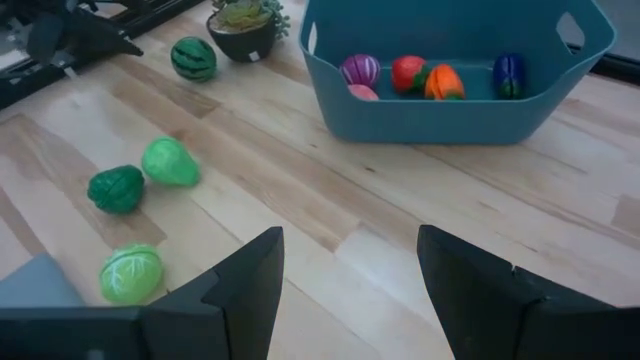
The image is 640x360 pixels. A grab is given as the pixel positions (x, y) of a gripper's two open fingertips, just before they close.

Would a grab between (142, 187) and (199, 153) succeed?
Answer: Yes

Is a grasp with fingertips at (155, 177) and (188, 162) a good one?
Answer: No

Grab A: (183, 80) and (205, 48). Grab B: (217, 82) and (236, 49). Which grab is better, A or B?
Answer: A

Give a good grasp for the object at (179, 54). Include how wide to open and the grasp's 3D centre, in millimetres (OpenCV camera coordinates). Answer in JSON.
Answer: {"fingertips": [[167, 68], [223, 58]], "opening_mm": 82, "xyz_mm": [-181, -171, 467]}

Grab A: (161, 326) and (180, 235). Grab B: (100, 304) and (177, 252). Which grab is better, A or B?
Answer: B

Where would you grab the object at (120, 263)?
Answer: [[108, 316], [169, 245]]

